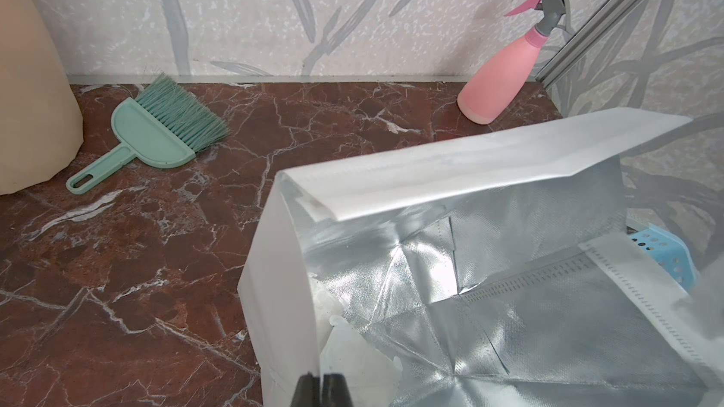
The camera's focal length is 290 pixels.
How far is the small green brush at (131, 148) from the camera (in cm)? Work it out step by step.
Real size ~ 19.1 cm
Edge pixels: (71, 191), (198, 101)
Size in the image = sqrt((198 - 71)**2 + (191 - 101)**2) = 156 px
Distance from the camera = focal length * real size / size in the image = 290 * 19.1 / 156 = 35.5 cm
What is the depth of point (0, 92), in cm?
23.9
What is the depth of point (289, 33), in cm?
46.5
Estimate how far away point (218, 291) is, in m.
0.336
